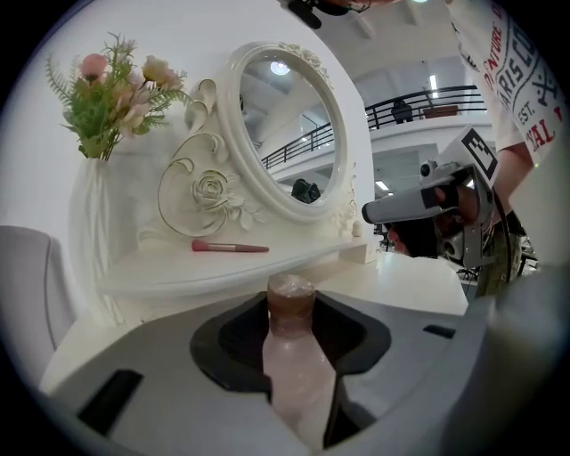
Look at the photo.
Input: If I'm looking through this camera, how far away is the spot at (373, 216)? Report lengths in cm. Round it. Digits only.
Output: 13
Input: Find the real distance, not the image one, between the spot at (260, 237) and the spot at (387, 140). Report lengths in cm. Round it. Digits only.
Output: 330
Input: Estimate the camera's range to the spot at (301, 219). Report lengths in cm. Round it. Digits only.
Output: 35
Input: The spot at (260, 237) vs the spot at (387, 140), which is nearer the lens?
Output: spot at (260, 237)
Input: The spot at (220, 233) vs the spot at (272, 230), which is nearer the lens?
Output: spot at (220, 233)
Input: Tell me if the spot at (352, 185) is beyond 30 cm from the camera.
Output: yes
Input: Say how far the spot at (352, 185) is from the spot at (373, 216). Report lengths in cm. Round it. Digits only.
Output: 49
